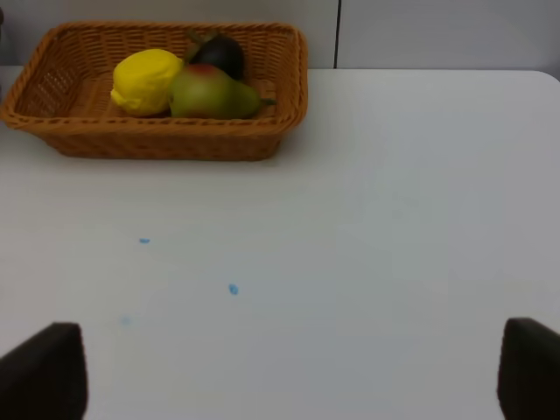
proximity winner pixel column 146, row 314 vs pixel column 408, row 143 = pixel column 146, row 314
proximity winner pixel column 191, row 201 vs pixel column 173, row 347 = pixel column 173, row 347
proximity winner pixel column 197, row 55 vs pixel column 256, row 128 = pixel column 256, row 128
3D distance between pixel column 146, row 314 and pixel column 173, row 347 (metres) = 0.04
